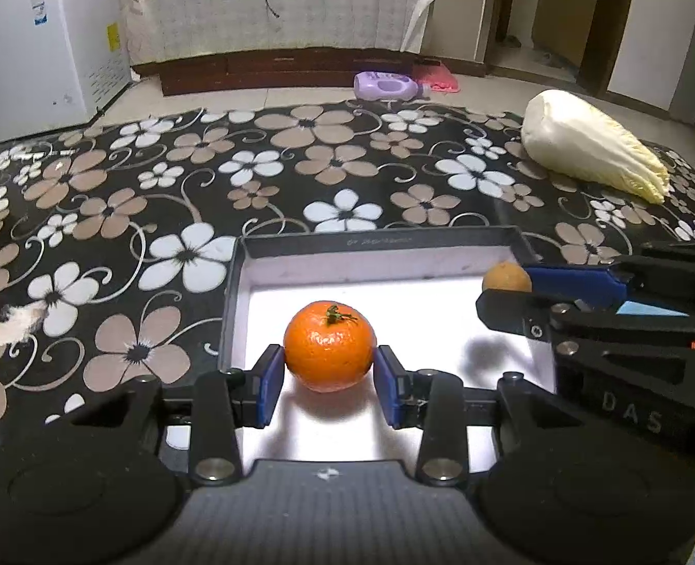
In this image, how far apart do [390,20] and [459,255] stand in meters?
1.542

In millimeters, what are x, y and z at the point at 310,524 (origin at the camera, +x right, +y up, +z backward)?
(-5, -35, -47)

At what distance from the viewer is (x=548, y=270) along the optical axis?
0.544ft

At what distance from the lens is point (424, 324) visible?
0.751 feet

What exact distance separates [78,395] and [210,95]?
166.8 cm

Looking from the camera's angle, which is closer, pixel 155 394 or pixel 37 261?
pixel 155 394

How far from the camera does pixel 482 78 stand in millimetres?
1907

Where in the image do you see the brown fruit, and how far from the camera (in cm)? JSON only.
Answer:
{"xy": [506, 277], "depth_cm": 16.4}

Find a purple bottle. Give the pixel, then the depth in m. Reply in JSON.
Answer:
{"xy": [385, 86], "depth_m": 1.441}

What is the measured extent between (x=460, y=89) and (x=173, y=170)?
5.955 ft

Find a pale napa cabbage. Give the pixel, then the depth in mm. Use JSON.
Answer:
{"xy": [589, 147], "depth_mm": 317}

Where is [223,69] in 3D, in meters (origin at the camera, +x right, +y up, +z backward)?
(-0.541, 0.934, -1.453)

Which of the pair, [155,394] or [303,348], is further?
[303,348]

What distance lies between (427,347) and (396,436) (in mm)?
57

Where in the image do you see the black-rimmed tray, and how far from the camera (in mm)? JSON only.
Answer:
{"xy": [382, 241], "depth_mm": 223}

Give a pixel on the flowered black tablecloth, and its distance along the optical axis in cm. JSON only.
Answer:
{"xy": [124, 209], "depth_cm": 28.7}

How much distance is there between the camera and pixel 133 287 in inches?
9.26

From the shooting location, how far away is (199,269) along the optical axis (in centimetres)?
25.0

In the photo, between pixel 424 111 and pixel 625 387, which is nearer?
pixel 625 387

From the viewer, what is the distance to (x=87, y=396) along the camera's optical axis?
180 mm

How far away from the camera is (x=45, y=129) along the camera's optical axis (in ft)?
4.157

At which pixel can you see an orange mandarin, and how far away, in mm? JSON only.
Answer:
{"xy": [329, 346], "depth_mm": 150}

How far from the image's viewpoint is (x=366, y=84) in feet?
4.738
